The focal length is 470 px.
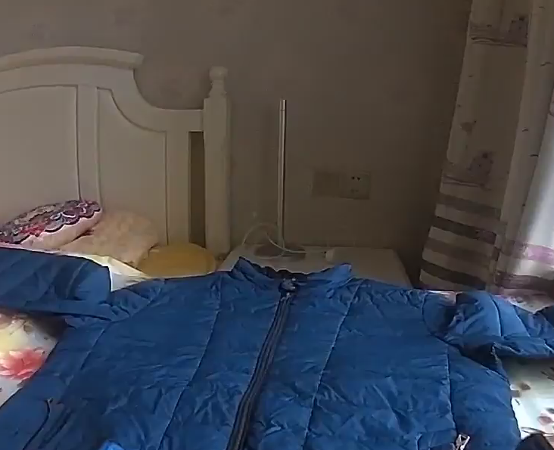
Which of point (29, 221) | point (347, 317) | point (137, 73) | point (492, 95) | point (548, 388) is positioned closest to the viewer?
point (548, 388)

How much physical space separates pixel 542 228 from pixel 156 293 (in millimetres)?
639

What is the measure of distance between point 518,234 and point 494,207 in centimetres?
36.2

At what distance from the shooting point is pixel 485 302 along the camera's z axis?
574 mm

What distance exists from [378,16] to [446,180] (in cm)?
56.8

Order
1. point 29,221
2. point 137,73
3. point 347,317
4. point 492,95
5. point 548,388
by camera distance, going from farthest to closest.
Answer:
point 137,73 → point 29,221 → point 492,95 → point 347,317 → point 548,388

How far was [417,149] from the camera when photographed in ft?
4.61

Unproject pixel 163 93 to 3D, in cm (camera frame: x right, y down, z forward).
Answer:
(-36.8, -43.2, 144.5)

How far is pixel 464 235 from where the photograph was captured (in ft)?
3.67

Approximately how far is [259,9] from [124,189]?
0.72 m

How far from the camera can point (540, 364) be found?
1.717 feet

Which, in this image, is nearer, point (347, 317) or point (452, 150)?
point (347, 317)

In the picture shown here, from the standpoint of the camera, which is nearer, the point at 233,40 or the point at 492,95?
the point at 492,95

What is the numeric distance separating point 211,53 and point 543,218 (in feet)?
3.58

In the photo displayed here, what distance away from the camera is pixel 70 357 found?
1.660 ft

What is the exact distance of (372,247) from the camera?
4.861 feet

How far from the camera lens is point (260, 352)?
0.53m

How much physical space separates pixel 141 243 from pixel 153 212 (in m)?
0.18

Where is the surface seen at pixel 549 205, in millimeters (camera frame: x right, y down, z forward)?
(448, -49, 688)

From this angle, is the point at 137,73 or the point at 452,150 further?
the point at 137,73

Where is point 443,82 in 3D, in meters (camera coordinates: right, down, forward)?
(0.497, -0.458, 1.337)

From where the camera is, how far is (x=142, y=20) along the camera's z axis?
4.587 feet

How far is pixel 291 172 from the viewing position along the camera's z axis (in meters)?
1.47
